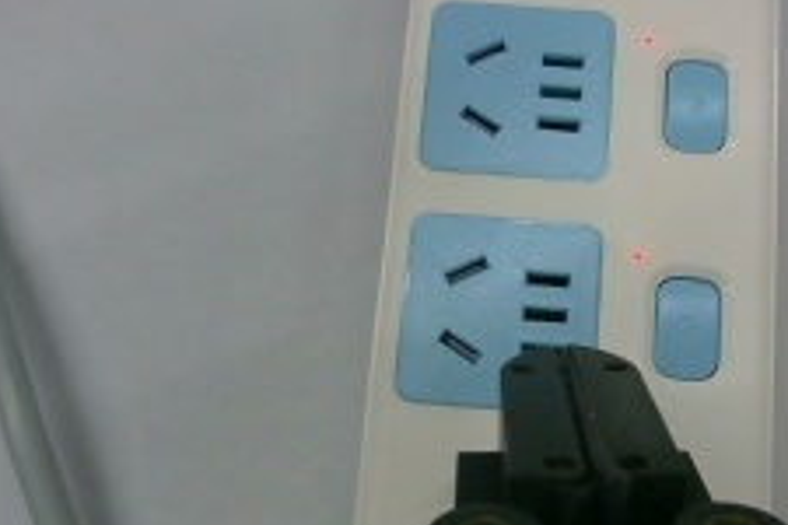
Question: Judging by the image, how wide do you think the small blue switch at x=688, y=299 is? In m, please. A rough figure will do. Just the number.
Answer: 0.01

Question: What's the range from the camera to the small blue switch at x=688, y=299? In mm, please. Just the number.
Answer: 134

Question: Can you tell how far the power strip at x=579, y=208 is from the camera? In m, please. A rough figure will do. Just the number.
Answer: 0.14

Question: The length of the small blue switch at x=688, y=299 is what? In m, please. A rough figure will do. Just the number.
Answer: 0.02

